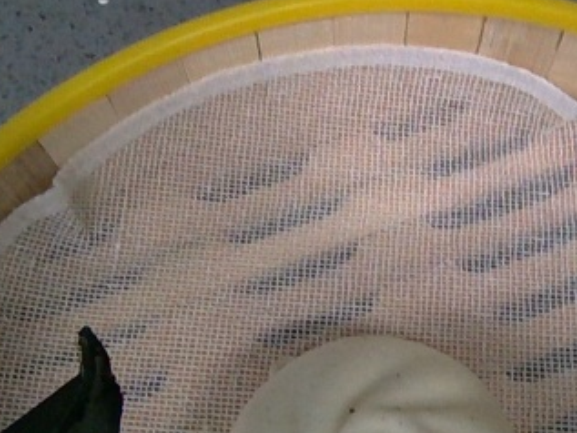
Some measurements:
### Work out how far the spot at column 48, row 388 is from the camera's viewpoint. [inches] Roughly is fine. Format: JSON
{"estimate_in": 6}

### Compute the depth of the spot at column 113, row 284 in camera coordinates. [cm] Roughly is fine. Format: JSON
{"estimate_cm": 17}

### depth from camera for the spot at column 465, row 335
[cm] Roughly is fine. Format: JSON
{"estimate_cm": 16}

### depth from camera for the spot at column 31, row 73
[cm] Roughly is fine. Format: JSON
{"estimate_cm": 24}

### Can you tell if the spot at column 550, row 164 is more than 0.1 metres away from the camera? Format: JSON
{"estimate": true}

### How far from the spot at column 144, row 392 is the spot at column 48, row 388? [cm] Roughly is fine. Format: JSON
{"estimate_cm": 2}

